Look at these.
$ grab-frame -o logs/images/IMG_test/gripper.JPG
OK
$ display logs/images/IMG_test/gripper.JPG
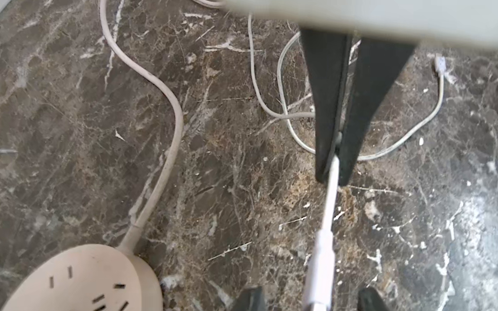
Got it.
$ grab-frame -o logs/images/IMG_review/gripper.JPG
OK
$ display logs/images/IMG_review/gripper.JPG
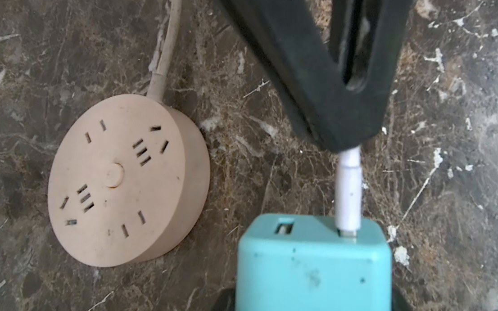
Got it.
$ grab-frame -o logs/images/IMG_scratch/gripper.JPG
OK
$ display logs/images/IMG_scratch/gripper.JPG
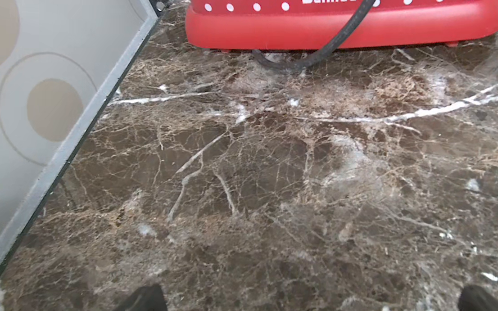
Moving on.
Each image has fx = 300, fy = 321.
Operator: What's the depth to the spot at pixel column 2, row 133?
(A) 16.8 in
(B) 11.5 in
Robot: B
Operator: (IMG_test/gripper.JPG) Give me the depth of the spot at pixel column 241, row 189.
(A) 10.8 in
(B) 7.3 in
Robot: A
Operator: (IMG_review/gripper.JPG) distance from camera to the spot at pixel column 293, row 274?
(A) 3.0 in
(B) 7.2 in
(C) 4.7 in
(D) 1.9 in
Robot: A
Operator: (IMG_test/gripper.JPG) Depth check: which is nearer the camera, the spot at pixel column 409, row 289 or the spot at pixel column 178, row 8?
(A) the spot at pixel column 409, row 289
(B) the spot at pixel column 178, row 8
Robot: A
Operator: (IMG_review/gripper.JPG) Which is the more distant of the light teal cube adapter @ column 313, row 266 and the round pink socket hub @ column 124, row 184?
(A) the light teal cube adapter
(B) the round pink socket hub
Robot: B
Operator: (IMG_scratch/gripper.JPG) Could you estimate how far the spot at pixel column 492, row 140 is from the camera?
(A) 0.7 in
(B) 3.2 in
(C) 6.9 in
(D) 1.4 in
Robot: C
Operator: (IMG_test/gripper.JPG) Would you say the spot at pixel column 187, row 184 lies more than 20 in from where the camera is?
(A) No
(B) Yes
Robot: A
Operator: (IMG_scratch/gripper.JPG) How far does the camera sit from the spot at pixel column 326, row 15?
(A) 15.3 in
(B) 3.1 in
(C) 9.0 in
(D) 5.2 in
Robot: C
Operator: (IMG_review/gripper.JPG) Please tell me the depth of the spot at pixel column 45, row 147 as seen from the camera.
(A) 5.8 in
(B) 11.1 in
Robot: B
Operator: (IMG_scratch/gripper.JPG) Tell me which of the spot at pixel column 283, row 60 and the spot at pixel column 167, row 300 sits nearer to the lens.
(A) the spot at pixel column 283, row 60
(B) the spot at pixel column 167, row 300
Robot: B
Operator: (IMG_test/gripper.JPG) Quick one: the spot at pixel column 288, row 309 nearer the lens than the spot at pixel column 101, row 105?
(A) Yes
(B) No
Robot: A
